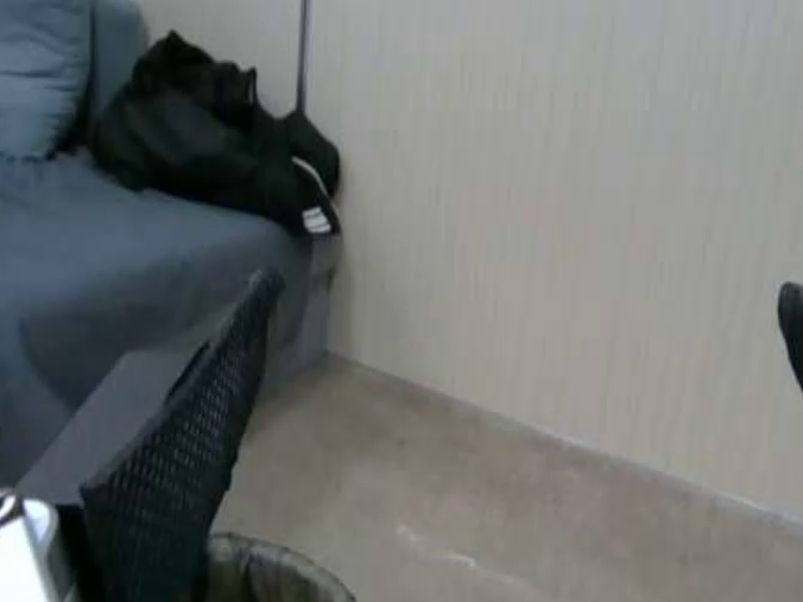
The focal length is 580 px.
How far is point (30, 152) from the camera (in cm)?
114.5
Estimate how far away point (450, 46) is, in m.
1.170
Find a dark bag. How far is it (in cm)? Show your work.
Pixel: (187, 130)
Edge pixels: (118, 93), (331, 195)
Span in the image = sqrt((331 - 118)^2 + (195 - 93)^2) = 236 px
Real span ≈ 47.0 cm
Depth = focal length * real span / span in the image = 580 * 47.0 / 236 = 115.5 cm
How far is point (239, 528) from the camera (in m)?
0.867
